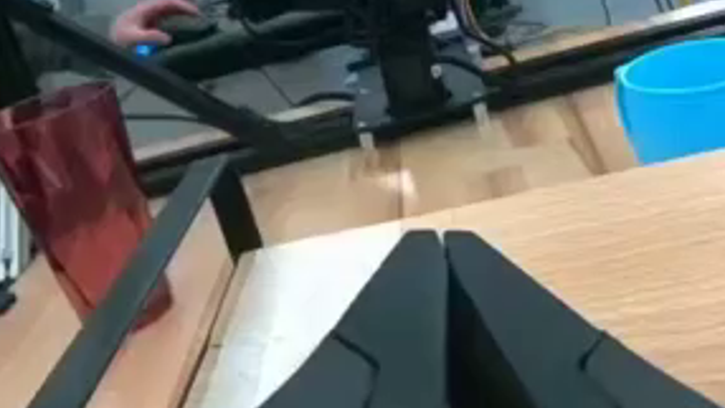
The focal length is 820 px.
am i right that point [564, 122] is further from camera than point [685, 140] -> yes
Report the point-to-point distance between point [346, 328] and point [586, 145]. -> That's roughly 23.1 in.
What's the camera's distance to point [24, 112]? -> The camera is 21.0 in from point [24, 112].
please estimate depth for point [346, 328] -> Looks like 3.1 in.
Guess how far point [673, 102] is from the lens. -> Looks like 17.4 in.
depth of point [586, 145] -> 25.0 in from the camera.
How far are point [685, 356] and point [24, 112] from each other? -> That's roughly 18.8 in.
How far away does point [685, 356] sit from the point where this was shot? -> Its depth is about 6.4 in.
